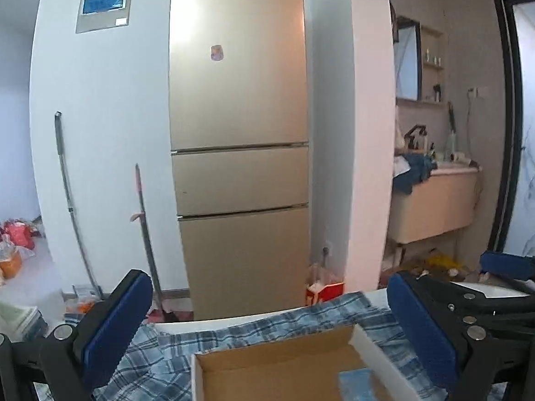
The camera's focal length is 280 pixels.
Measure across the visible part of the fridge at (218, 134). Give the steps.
Real size: about 51.6 cm
Edges: (170, 136), (307, 132)
Apparent size = sqrt((307 - 170)^2 + (136 - 132)^2) = 137 px
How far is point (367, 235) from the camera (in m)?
1.371
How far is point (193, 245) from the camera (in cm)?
106.2
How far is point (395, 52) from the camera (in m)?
1.799
